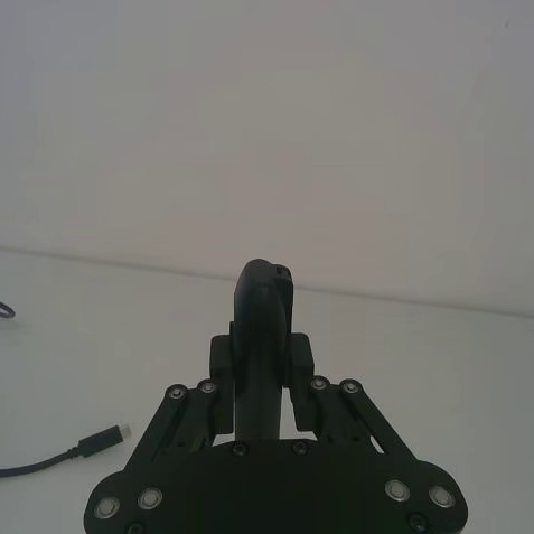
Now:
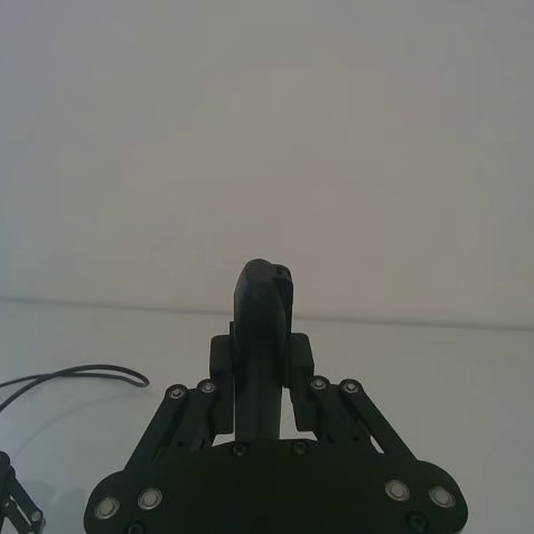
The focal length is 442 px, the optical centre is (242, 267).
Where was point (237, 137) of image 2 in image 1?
[154, 71]
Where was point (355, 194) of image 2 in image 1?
[262, 150]
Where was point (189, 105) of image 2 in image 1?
[106, 27]
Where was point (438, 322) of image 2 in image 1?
[321, 286]
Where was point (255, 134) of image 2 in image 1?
[173, 72]
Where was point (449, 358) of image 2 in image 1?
[327, 313]
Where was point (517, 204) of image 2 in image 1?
[402, 182]
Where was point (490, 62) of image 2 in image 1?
[398, 44]
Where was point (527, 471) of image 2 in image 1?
[382, 405]
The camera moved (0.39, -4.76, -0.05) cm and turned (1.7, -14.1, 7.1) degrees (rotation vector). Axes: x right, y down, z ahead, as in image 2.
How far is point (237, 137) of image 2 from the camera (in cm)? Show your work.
Match in image 1: (154, 71)
Lens distortion: small
Without the rotation = (154, 71) rotated by (-1.7, 14.1, -7.1) degrees = (242, 96)
Disparity in y = 96 - 137 = -41 px
Pixels from centre = 96 - 267 = -171 px
Depth = (focal length × move down - pixels from centre × move ahead) / disparity = (442 × (-4.76) - (-171) × (-0.05)) / (-41) = (-2103.92 - 8.55) / (-41) = -2112.47 / (-41) = 51.5 cm
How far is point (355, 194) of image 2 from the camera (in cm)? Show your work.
Match in image 1: (262, 150)
Lens distortion: small
Without the rotation = (262, 150) rotated by (-1.7, 14.1, -7.1) degrees = (359, 151)
Disparity in y = 151 - 194 = -43 px
Pixels from centre = 151 - 267 = -116 px
Depth = (focal length × move down - pixels from centre × move ahead) / disparity = (442 × (-4.76) - (-116) × (-0.05)) / (-43) = (-2103.92 - 5.8) / (-43) = -2109.72 / (-43) = 49.1 cm
